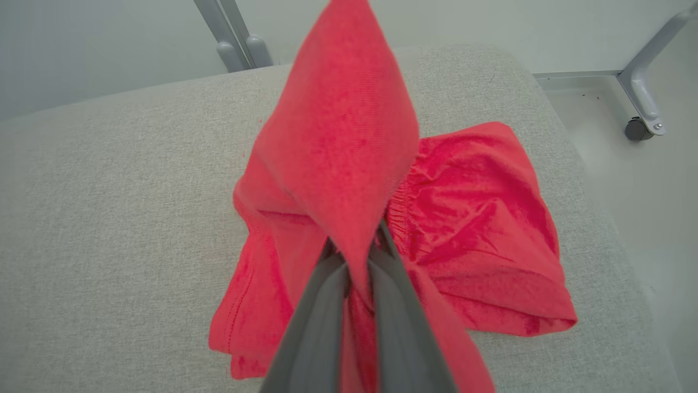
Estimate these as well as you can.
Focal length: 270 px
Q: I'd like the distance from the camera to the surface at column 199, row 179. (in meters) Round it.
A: 0.28 m
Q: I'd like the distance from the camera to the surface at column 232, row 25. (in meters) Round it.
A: 0.56 m
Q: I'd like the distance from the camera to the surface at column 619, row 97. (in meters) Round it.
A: 0.73 m
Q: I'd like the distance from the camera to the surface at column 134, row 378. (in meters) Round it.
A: 0.21 m
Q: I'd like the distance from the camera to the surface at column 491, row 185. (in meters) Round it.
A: 0.23 m
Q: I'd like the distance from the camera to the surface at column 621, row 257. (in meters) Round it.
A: 0.23 m
